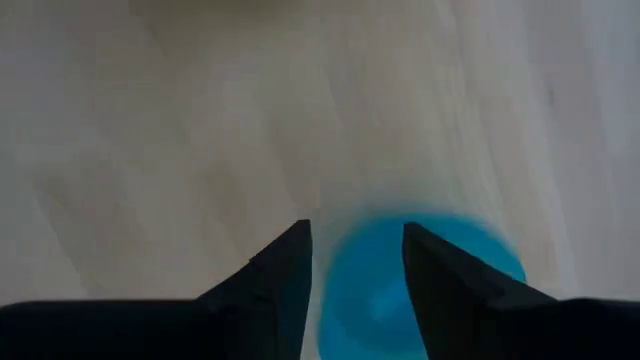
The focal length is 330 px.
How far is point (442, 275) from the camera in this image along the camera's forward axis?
0.073 meters

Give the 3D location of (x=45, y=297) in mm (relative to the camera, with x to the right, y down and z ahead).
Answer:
(-163, 69, 189)

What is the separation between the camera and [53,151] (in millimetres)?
181

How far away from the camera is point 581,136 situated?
22.9 centimetres

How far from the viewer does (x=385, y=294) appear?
0.720 feet

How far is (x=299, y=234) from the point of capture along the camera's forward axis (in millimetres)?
93

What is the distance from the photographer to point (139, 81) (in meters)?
0.183

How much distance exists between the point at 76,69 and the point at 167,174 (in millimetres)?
74

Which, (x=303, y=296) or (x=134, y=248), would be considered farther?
(x=134, y=248)

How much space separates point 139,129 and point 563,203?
290 mm

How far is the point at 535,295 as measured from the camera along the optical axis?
60 millimetres

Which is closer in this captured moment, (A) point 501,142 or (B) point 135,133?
(B) point 135,133

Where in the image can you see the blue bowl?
(400, 285)

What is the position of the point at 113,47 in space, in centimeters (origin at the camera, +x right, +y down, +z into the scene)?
(-11.6, -7.5, 17.9)

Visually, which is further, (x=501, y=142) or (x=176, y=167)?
(x=501, y=142)

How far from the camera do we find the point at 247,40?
18.8 centimetres

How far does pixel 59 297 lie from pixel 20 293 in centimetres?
2.1

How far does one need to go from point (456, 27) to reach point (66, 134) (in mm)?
242
